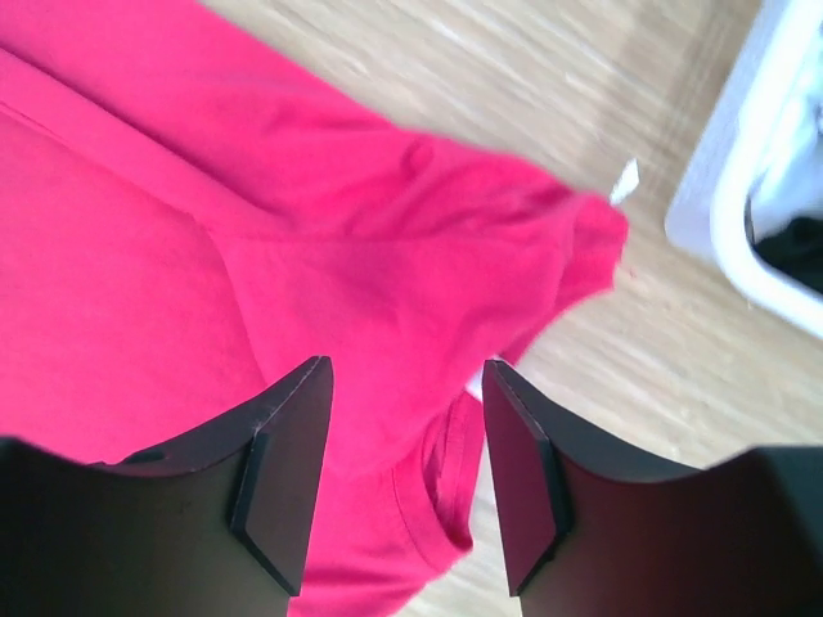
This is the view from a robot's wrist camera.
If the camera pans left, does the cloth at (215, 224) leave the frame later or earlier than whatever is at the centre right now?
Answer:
later
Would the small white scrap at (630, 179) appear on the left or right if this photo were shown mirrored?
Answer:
left
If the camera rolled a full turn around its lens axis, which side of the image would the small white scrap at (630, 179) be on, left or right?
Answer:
right
